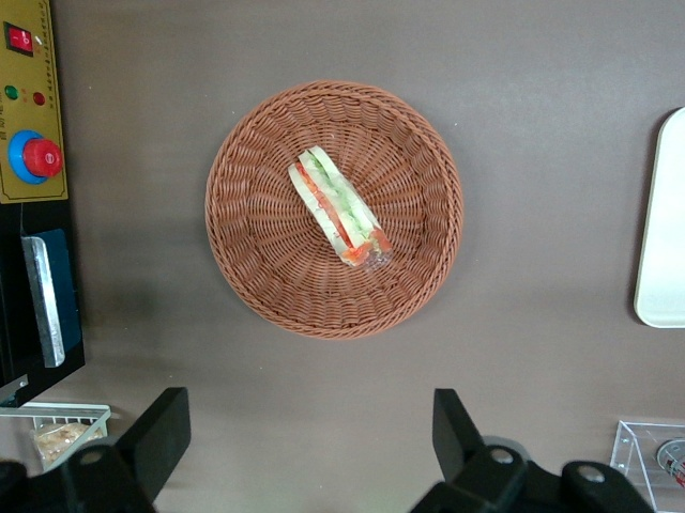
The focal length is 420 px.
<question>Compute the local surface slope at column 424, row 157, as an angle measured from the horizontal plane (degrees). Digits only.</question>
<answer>63</answer>
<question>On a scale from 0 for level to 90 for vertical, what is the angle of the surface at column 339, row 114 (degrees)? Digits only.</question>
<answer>57</answer>
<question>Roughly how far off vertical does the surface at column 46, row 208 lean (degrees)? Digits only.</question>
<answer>4</answer>
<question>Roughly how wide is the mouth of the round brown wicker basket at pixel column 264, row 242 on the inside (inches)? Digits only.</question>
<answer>10.8</answer>
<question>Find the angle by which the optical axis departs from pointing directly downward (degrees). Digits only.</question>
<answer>14</answer>
